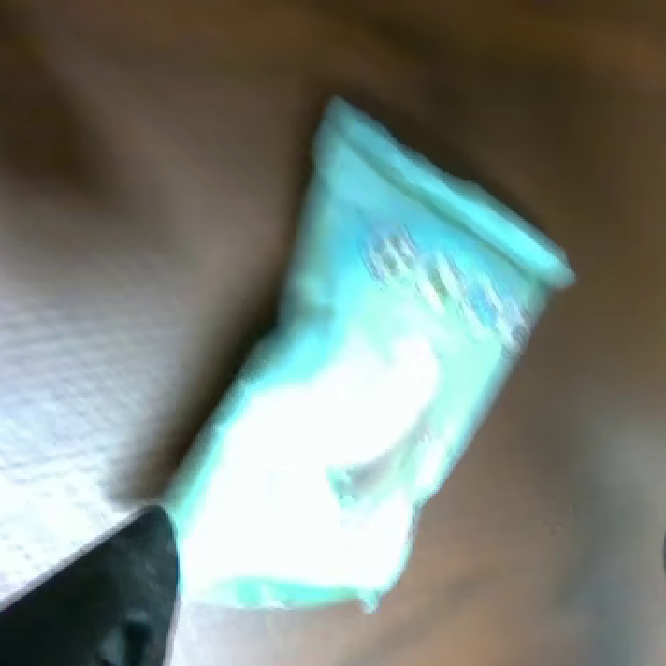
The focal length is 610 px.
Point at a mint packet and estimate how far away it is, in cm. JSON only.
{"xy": [425, 274], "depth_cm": 16.6}
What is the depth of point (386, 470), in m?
0.178
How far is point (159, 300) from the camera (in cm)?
14.7
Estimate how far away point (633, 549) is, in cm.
29.0
